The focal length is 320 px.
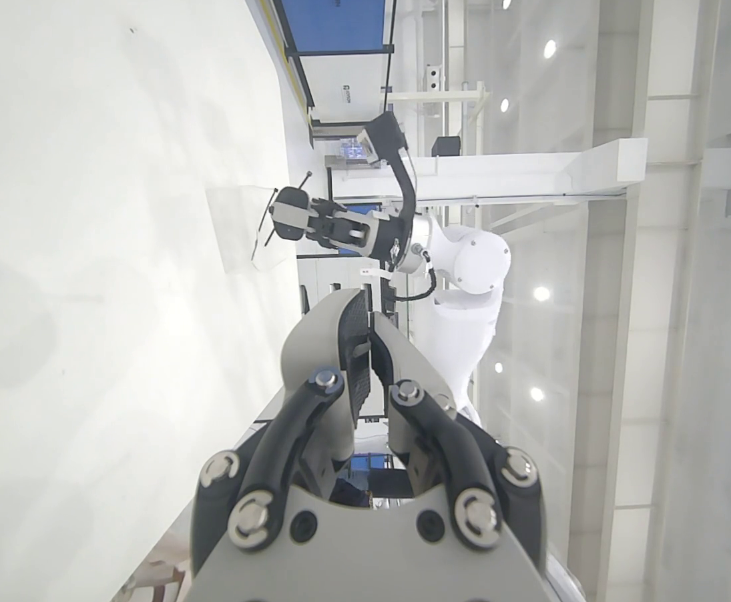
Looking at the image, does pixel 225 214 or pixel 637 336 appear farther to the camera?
pixel 637 336

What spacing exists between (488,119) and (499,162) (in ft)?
5.286

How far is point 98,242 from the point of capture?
7.34 inches

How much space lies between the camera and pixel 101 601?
163mm

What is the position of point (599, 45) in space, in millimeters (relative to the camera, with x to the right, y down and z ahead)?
(1758, -1924, 2254)

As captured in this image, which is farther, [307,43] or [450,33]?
[450,33]

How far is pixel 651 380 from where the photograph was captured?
224.8cm

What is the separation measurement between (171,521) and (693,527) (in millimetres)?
3397

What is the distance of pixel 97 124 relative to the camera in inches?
7.31

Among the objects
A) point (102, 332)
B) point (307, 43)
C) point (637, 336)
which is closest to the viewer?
point (102, 332)

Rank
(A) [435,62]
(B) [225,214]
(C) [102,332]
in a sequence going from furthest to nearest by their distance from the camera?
(A) [435,62] > (B) [225,214] > (C) [102,332]

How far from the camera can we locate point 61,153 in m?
0.161

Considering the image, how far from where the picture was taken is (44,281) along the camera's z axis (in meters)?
0.150

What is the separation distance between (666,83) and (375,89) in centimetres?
194.3

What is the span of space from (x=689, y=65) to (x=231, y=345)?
3059 mm

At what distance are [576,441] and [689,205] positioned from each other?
2.143 meters

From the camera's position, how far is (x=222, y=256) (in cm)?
36.5

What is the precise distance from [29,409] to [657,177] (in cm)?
294.0

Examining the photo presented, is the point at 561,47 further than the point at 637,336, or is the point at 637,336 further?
the point at 561,47

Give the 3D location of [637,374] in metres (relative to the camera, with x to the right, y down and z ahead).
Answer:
(2.014, 0.539, 2.262)

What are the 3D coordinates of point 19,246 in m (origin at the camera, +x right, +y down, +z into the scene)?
(-0.162, -0.026, 0.138)

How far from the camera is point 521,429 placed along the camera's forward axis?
3690 millimetres

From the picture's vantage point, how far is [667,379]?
2.226 metres
